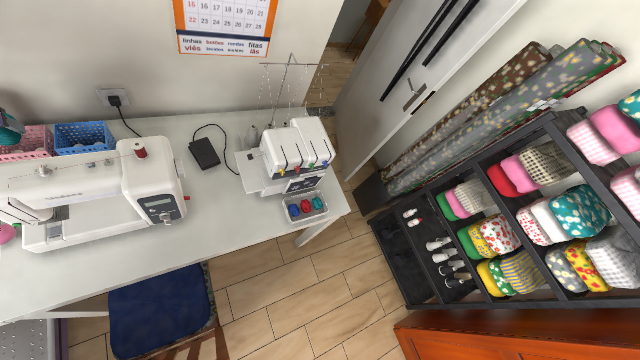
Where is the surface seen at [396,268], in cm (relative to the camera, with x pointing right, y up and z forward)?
(61.0, -70.6, 197.1)

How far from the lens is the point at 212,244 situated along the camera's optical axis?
0.926 meters

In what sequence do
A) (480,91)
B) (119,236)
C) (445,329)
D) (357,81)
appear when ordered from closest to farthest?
(119,236)
(480,91)
(445,329)
(357,81)

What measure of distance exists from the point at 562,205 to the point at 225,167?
139.1 cm

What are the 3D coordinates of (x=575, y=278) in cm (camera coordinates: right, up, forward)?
(103.5, -39.9, 100.1)

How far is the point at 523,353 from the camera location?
1040 millimetres

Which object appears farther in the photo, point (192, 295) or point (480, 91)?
point (480, 91)

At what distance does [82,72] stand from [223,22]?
0.488m

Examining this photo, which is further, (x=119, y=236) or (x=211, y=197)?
(x=211, y=197)

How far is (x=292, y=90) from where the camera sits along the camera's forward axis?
1.265 m

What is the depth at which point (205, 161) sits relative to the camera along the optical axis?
3.361 ft

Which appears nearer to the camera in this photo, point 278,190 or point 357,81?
point 278,190

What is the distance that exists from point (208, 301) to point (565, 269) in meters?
1.486

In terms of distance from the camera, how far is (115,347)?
0.880m

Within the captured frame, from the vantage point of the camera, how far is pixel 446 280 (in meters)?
1.664

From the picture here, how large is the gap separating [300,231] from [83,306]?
47.62 inches

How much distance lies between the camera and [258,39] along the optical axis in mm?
934

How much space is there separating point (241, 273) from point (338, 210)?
2.900 feet

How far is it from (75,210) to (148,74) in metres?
0.514

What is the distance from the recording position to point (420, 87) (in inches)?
54.98

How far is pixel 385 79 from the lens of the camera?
173.0 centimetres

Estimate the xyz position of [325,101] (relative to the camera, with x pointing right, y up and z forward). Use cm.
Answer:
(5.9, 83.6, 263.2)

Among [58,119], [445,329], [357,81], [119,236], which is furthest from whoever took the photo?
[357,81]
